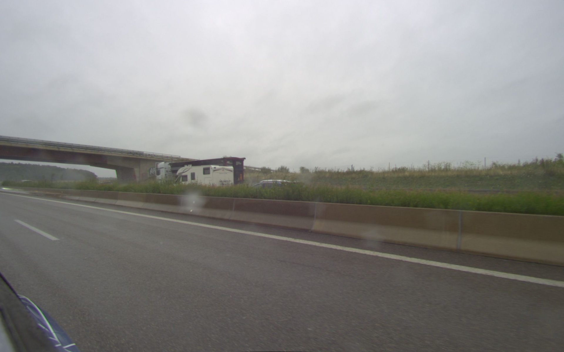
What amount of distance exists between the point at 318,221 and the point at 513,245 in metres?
4.19

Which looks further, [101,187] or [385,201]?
[101,187]

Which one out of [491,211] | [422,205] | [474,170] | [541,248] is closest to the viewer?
[541,248]

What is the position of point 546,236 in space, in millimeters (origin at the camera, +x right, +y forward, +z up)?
(4652, 5068, -1032)

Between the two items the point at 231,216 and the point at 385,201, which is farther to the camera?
the point at 231,216

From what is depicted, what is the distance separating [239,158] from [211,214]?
17.4 meters

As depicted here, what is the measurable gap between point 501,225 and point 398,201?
215 centimetres

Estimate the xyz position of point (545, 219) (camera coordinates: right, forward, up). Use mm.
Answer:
(4713, 5155, -764)

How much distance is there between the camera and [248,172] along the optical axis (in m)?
23.6

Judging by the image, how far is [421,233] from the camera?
6.38 m

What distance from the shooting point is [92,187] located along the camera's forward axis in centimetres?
2239

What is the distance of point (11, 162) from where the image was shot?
5858 centimetres

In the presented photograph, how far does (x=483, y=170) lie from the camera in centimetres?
2683

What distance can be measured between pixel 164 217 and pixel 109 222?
2172 mm

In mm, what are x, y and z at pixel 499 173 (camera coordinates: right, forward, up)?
(18058, 23883, 118)

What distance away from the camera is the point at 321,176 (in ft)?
123

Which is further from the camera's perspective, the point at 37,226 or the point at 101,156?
the point at 101,156

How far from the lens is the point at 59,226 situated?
10.7 m

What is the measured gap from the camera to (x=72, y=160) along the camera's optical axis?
192ft

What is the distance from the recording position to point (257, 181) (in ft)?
34.5

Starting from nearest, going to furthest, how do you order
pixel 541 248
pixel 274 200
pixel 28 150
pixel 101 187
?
pixel 541 248 < pixel 274 200 < pixel 101 187 < pixel 28 150

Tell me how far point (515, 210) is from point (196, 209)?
10074 mm

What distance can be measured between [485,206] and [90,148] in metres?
68.7
